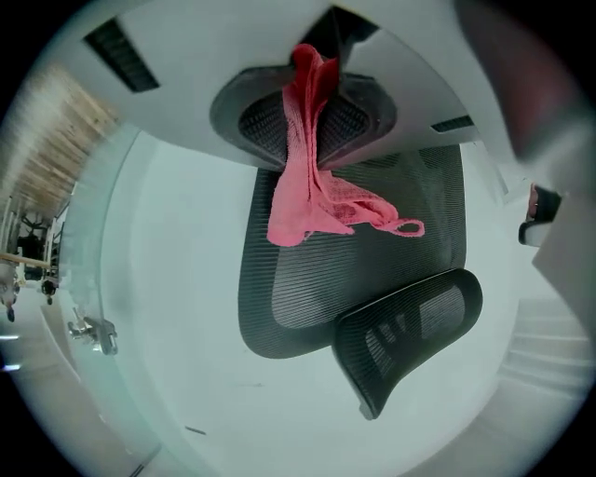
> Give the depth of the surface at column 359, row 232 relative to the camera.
~18.5 centimeters
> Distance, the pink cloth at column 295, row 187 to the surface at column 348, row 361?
~15.1 centimeters
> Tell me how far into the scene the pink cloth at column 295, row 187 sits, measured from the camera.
~9.4 centimeters
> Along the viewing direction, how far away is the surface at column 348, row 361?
~9.7 centimeters
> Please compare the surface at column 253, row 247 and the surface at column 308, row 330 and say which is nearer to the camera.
the surface at column 253, row 247
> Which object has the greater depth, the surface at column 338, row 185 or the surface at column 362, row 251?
the surface at column 362, row 251
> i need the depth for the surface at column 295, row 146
~8.8 centimeters
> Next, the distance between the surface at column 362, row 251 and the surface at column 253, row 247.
~14.0 centimeters
